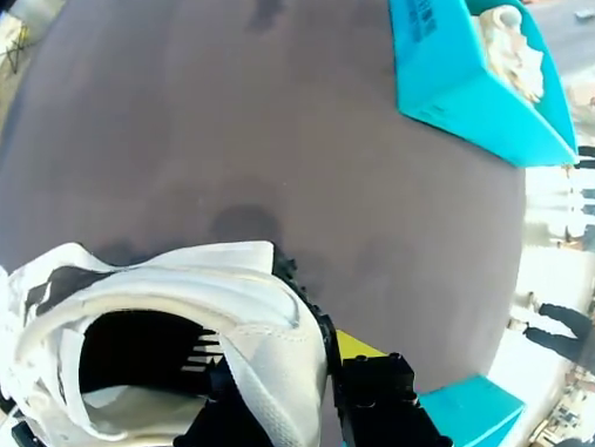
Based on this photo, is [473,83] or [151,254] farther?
[151,254]

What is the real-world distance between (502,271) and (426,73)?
348 mm

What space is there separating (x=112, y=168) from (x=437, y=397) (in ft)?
1.820

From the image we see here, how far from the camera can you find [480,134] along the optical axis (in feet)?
0.819

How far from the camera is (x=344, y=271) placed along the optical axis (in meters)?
0.259

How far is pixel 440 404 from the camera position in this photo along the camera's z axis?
0.262 metres

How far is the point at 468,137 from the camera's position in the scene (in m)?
0.273

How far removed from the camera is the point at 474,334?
12.18 inches

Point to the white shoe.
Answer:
[194, 341]

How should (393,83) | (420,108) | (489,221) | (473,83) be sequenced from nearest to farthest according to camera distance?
(473,83)
(420,108)
(393,83)
(489,221)

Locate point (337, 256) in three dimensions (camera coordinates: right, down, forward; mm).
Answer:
(42, 35, 257)

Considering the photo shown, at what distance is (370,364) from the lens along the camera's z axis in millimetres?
74

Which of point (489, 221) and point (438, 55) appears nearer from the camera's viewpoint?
point (438, 55)

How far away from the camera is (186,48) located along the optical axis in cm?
21.5

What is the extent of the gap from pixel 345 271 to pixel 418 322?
136 mm

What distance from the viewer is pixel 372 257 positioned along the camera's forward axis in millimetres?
264

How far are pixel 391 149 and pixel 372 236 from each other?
0.104 meters

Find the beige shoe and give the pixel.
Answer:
(509, 52)

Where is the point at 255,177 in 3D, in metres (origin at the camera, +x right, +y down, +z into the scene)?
(-0.042, -0.045, 0.238)
